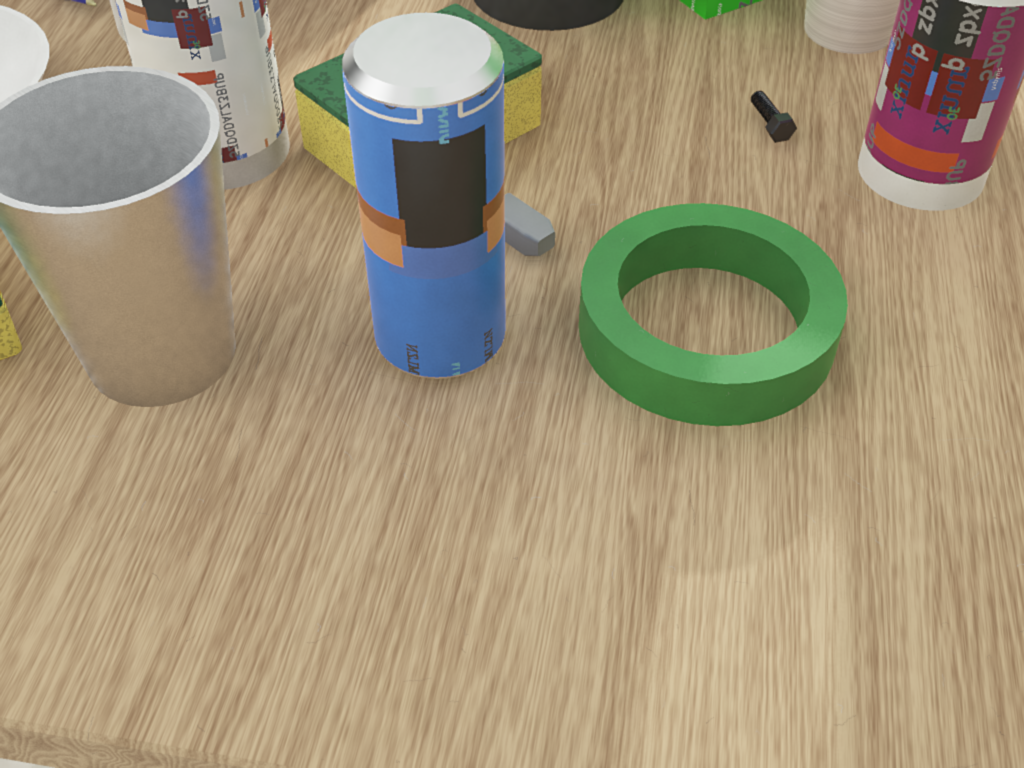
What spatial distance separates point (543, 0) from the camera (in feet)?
2.076

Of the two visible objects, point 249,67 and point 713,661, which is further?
point 249,67

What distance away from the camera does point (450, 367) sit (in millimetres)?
461

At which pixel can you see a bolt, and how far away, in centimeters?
(773, 118), 57.1 centimeters

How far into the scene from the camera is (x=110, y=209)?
0.376 metres

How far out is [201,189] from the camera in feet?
1.309

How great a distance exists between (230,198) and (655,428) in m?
0.232

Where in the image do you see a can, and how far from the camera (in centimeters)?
[430,189], 39.7 centimeters

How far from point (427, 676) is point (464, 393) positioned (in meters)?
0.123

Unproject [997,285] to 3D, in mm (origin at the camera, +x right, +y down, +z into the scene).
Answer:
(208, -42, 507)

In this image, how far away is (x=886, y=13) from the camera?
61.3cm

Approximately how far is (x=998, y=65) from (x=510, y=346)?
231 millimetres

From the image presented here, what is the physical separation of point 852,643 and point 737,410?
98 millimetres

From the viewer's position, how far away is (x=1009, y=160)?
567 mm

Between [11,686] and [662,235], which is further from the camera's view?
[662,235]

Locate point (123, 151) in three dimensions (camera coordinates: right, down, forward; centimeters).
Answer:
(-14.7, -8.8, 44.9)

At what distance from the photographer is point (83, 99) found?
17.03 inches

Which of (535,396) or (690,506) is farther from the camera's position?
(535,396)

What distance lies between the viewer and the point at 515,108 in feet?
1.848
